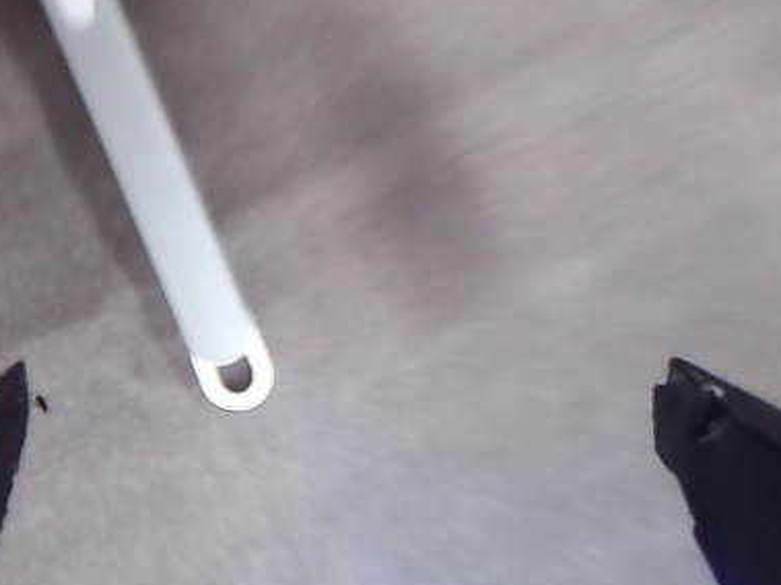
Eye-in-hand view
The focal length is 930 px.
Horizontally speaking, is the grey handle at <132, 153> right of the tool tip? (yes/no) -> No.
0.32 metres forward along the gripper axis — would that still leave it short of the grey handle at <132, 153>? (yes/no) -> No.
